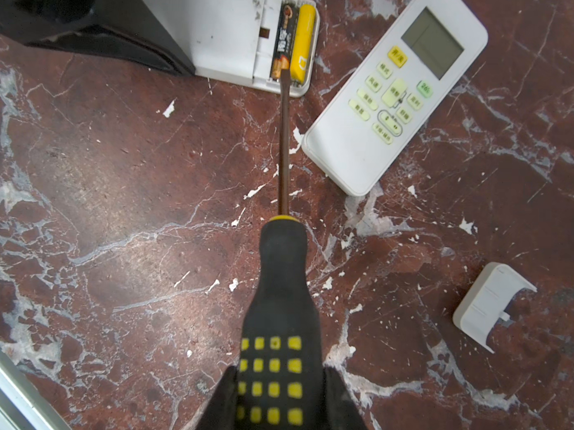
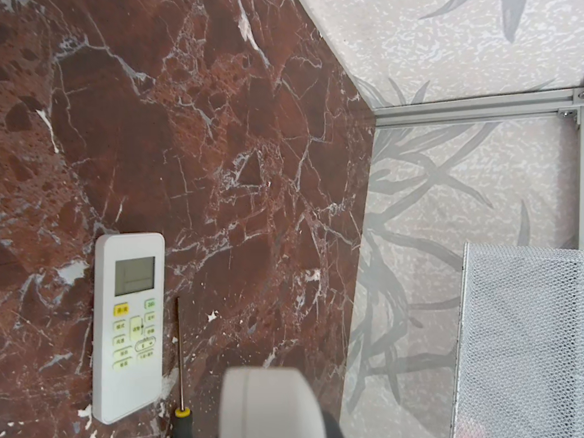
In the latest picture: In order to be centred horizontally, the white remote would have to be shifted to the right.
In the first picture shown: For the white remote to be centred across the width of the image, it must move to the left.
